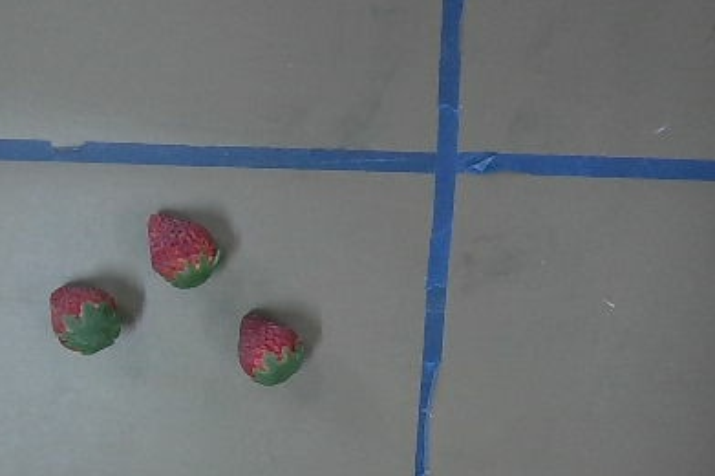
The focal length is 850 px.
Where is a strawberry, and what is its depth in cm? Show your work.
Location: (183, 251)
Endpoints: (150, 251), (218, 251)
Size in the image = 218 − 150 = 68 px
Actual size ≈ 3.1 cm
Depth = focal length × actual size ÷ size in the image = 850 × 3.1 ÷ 68 = 38.8 cm
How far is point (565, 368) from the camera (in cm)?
43.7
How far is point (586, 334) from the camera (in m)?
0.432
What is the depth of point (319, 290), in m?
0.425
